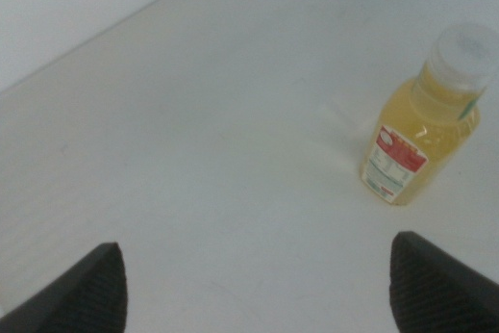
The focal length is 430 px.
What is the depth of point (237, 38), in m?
0.542
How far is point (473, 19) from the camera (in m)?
0.509
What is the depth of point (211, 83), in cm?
51.7
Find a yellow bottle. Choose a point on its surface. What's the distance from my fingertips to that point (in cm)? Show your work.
Where the fingertips would meet: at (262, 272), depth ≈ 11.9 cm
Yellow bottle: at (426, 121), depth ≈ 29.4 cm
Forward = object depth − fingertip depth = 29.4 − 11.9 = 17.5 cm
Right of the fingertips ≈ 11.6 cm
Down from the fingertips ≈ -5.6 cm
Straight-line distance = √(forward² + right² + down²) = √(17.5² + 11.6² + (-5.6)²) = 21.7 cm
